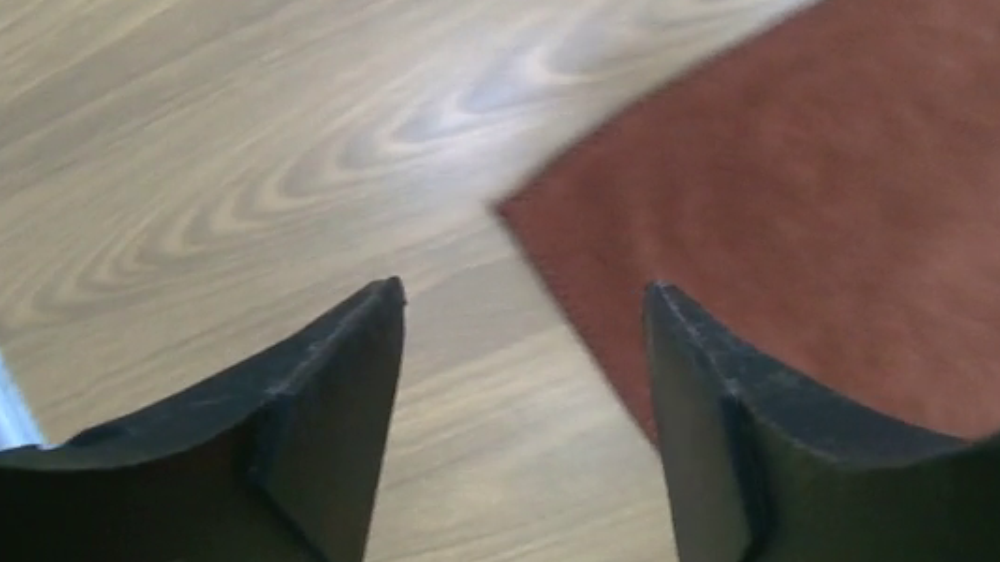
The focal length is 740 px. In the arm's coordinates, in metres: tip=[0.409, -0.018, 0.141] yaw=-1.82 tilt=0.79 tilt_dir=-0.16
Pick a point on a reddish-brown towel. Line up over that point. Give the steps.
Reddish-brown towel: at (896, 186)
Where the gripper would land: (566, 225)
Offset right in the picture ≈ 0.118 m
Offset up in the picture ≈ 0.015 m
Picture right, in the arm's axes = (cos(yaw), sin(yaw)) = (cos(-1.82), sin(-1.82)) = (-0.247, -0.969)
Picture up, in the arm's axes = (-sin(yaw), cos(yaw)) = (0.969, -0.247)
Move = offset right × picture right + offset up × picture up = 0.118 × (-0.247, -0.969) + 0.015 × (0.969, -0.247) = (-0.015, -0.118) m
New position = tip + move = (0.409, -0.018) + (-0.015, -0.118) = (0.394, -0.136) m
Length of the move = √((-0.015)² + (-0.118)²) = 0.119 m
Lined up before the move (within 0.02 m)? 0.119 ≥ 0.02, so no
